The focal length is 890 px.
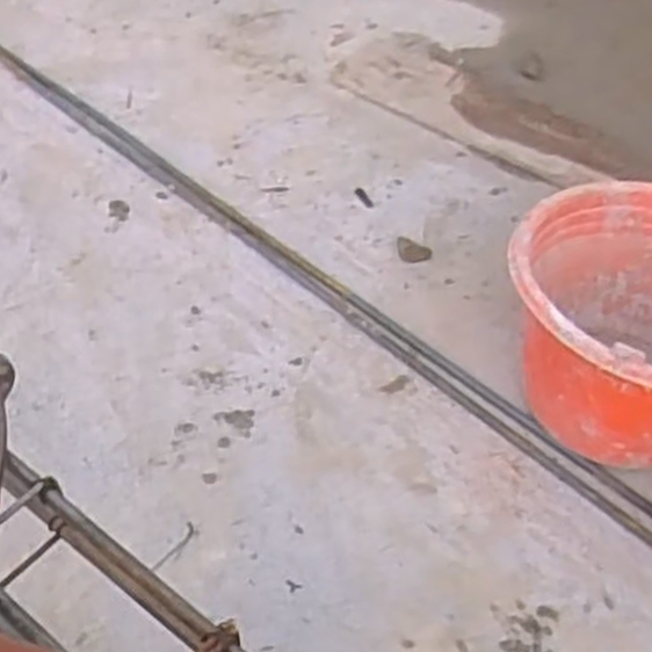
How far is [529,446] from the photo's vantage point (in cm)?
81.8

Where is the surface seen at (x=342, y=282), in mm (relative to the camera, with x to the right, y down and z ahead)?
(18, -46, 961)

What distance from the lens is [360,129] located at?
1163mm

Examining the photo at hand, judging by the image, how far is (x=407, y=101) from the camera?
3.925 ft

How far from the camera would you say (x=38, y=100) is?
4.170 ft

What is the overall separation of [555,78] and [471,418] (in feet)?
2.127

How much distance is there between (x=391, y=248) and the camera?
99.6cm

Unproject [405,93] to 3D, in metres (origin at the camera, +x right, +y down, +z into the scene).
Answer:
(0.105, -0.307, 1.209)

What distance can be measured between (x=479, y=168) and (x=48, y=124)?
1.898 ft

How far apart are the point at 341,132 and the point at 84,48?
0.475 m

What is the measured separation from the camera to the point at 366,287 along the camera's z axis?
37.95 inches

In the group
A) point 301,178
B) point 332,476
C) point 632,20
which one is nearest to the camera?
point 332,476

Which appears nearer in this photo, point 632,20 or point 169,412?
point 169,412

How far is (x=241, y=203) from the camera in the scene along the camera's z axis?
105.1 centimetres

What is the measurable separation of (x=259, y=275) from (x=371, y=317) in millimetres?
140

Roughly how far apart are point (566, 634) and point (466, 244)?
1.494 feet

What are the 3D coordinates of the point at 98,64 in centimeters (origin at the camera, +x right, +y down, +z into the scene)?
(-33.6, -38.3, 132.9)

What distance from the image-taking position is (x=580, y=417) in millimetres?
757

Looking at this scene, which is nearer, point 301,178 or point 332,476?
point 332,476

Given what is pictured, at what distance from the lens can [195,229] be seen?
3.350 ft

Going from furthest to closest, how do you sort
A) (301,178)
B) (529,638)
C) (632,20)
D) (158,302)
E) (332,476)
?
(632,20)
(301,178)
(158,302)
(332,476)
(529,638)

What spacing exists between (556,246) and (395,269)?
206 mm

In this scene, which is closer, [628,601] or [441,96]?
[628,601]
